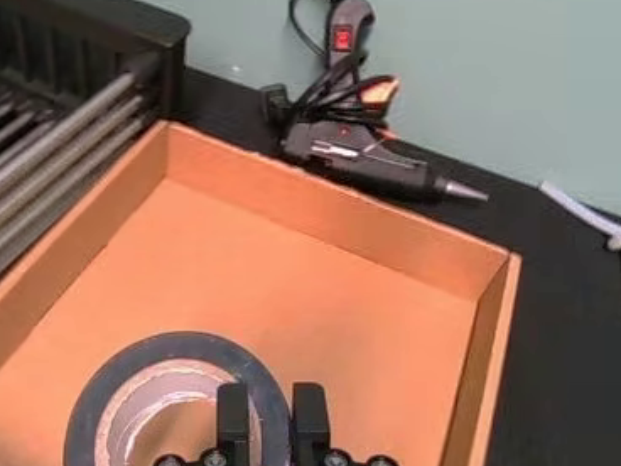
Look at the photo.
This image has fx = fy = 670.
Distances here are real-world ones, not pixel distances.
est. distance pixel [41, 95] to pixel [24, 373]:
19 centimeters
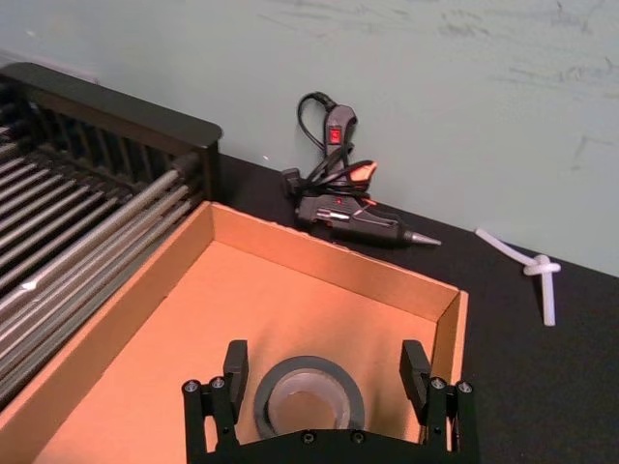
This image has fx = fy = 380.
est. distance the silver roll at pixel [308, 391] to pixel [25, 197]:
29 centimeters
